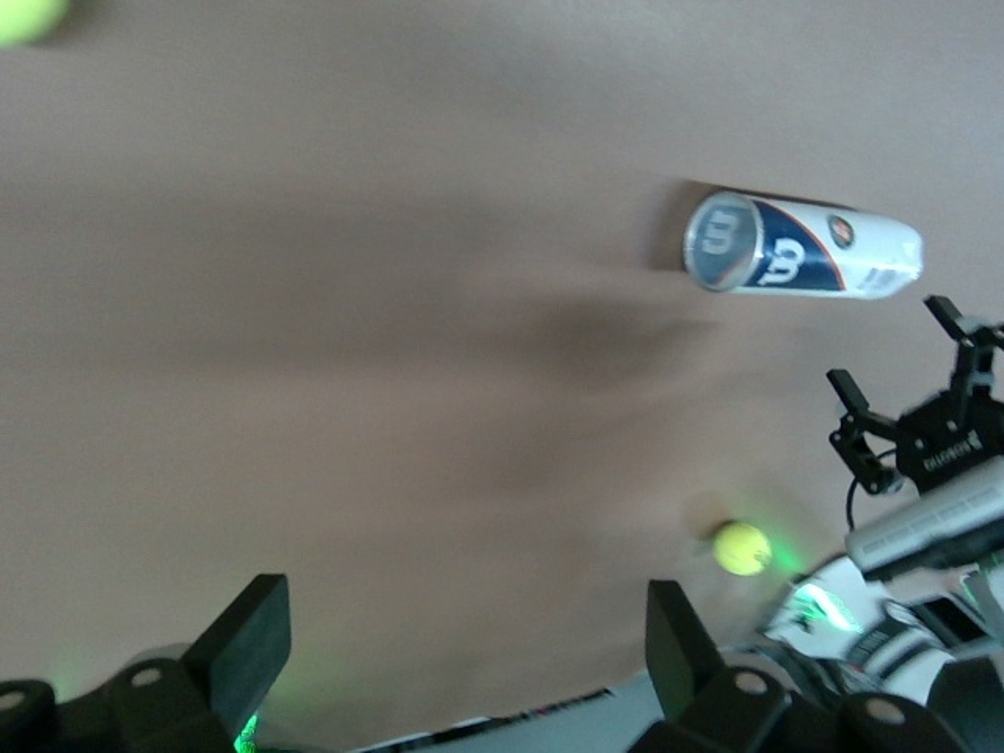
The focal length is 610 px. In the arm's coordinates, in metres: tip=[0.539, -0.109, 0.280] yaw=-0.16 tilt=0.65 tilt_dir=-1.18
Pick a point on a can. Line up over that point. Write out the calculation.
Can: pixel (800, 253)
Where the gripper would land: (317, 232)
Offset right in the image: about 0.340 m
Offset up in the image: about -0.045 m
Image right, in the arm's axes = (cos(yaw), sin(yaw)) = (cos(-0.16), sin(-0.16)) = (0.987, -0.159)
Image up, in the arm's axes = (-sin(yaw), cos(yaw)) = (0.159, 0.987)
Move = offset right * image right + offset up * image up = 0.340 * (0.987, -0.159) + (-0.045) * (0.159, 0.987) = (0.328, -0.098) m
Target = tip + move = (0.539, -0.109) + (0.328, -0.098) = (0.867, -0.207) m
Distance to move = sqrt(0.328^2 + (-0.098)^2) = 0.342 m
Lined up to begin with (within 0.02 m)? 0.342 >= 0.02, so no
